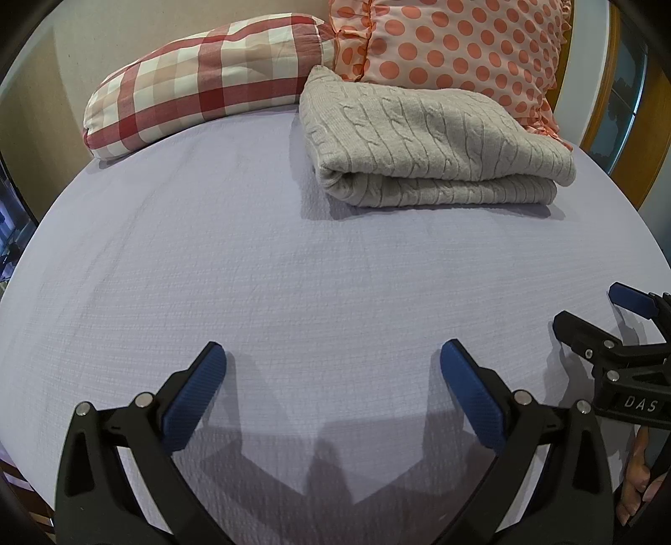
How far from the point at <326, 157> is the lavender bedsheet near <252, 260>?
Approximately 7.5 centimetres.
Would the lavender bedsheet near <252, 260> be more than 30 centimetres from the camera in this shot? Return a boolean.
False
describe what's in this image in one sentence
A wide-angle view past a black gripper with blue finger pads shows a pale lavender sheet with a folded cream cable-knit item and two patterned cushions at the back, plus part of another gripper and someone's fingers on the right.
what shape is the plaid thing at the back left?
It's a long, plump shape with a rounded outer end.
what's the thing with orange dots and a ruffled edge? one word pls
Pillow
